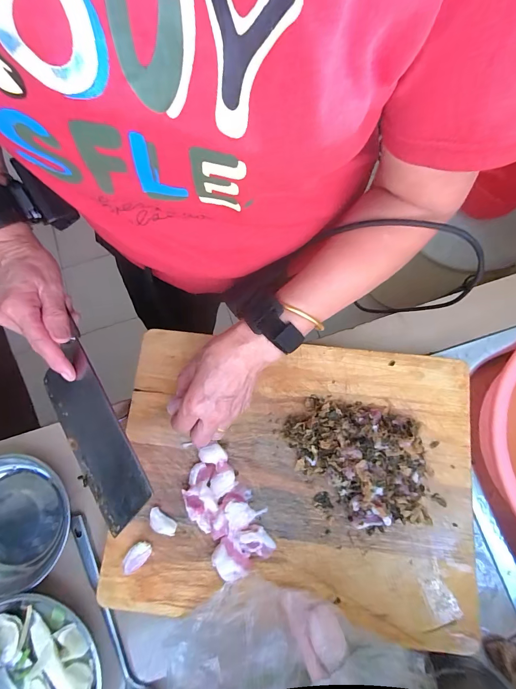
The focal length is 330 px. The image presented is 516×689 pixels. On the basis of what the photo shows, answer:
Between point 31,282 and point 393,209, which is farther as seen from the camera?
point 31,282

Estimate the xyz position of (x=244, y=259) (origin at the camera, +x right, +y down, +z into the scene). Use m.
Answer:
(-0.013, -0.080, 0.310)

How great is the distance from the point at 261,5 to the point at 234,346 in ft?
0.74

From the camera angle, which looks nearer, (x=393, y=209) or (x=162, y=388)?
(x=393, y=209)

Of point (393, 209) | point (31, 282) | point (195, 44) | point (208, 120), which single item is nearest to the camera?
point (195, 44)

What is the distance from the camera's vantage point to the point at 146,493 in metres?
0.28

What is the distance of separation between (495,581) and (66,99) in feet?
1.85

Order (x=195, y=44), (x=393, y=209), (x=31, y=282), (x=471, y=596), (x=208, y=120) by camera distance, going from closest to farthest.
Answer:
1. (x=195, y=44)
2. (x=208, y=120)
3. (x=393, y=209)
4. (x=31, y=282)
5. (x=471, y=596)

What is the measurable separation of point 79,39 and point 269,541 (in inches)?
16.33

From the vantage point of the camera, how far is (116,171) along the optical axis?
20.0cm

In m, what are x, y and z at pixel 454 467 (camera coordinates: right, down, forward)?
(0.221, 0.139, 0.370)

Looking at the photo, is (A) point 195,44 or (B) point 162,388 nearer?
(A) point 195,44

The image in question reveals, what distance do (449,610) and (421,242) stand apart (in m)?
0.37

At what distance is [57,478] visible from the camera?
394 millimetres

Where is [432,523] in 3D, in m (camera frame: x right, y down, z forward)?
(0.188, 0.193, 0.356)

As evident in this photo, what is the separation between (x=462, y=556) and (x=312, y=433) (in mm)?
204

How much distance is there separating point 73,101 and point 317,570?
1.432 ft

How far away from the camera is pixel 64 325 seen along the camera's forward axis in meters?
0.32

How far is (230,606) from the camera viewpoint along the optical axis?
1.094 ft

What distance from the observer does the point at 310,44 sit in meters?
0.13

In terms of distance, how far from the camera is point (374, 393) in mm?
392

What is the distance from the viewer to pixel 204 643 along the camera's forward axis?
0.32 meters

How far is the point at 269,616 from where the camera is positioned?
30.4 centimetres
